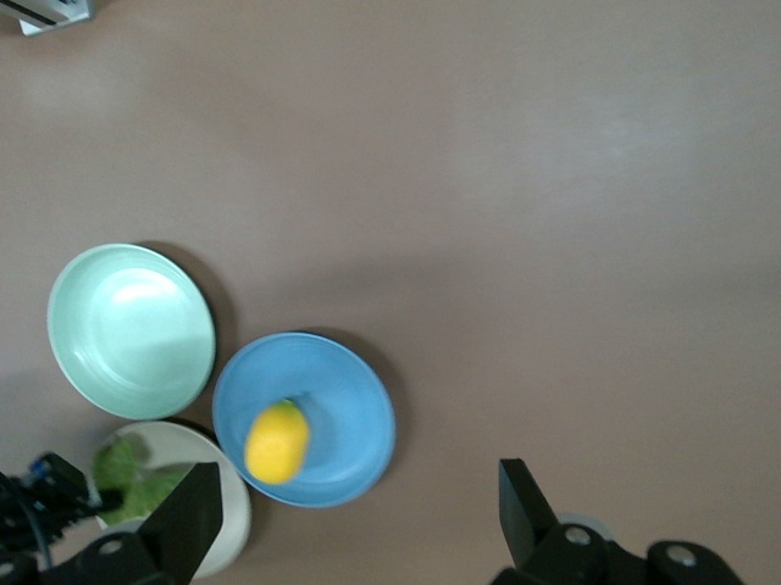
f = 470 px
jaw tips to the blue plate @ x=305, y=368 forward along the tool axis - 33.4 cm
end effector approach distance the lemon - 28.7 cm
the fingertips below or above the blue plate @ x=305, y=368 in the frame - below
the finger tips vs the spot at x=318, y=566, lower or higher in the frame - higher
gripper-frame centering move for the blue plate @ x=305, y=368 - left 7.9 cm, down 5.8 cm
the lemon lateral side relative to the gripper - left
